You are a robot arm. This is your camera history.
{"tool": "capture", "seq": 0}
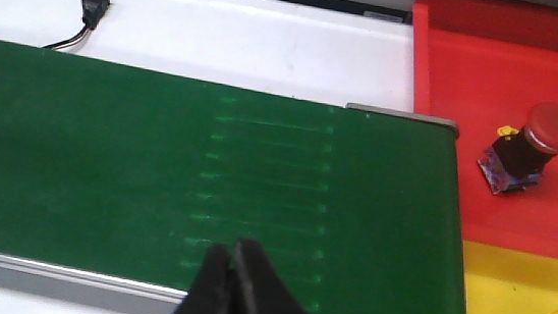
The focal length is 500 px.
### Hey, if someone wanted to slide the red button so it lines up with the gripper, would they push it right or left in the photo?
Left

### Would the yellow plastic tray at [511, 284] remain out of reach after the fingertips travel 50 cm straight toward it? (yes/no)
No

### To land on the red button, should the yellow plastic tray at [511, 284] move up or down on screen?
Up

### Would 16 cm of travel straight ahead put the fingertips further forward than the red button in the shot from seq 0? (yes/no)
No

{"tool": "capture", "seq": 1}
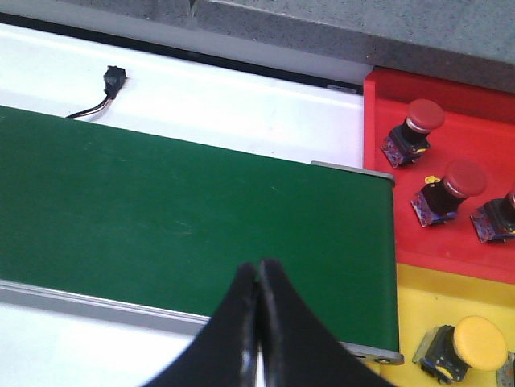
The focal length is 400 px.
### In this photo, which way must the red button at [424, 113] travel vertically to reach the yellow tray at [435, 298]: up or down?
Down

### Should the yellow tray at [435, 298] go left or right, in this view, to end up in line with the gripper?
Left

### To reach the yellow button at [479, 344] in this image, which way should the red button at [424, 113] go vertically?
Down

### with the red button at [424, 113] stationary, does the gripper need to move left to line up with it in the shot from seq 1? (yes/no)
No

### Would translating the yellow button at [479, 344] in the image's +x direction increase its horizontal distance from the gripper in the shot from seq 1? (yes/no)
Yes

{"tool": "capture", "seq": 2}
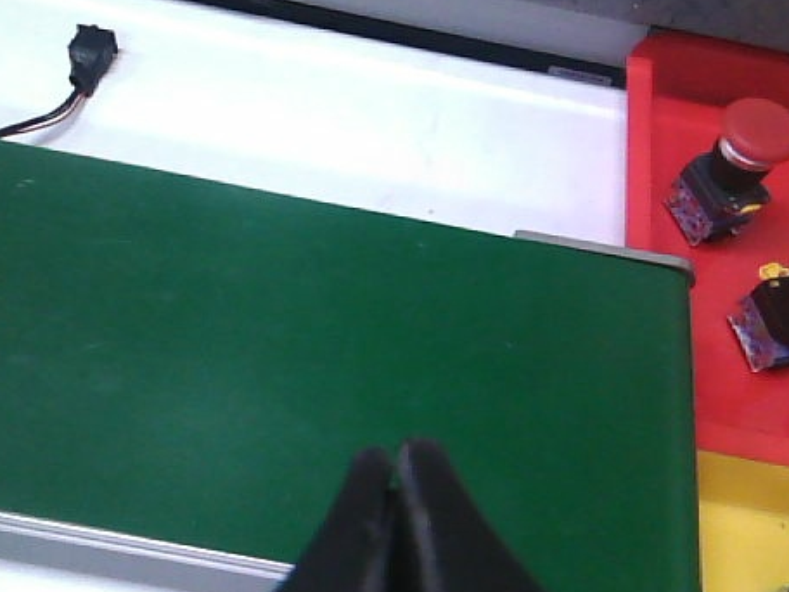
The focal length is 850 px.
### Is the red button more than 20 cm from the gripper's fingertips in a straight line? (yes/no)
Yes

